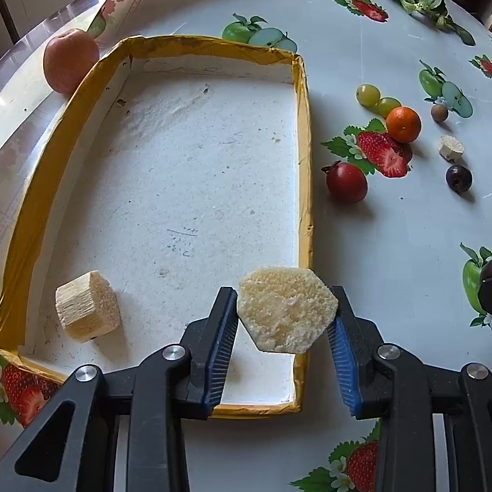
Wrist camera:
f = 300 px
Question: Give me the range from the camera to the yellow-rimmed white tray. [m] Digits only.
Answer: 0.223

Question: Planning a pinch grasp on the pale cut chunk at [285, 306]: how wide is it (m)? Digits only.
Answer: 0.034

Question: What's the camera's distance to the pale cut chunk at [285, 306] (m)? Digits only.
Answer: 0.099

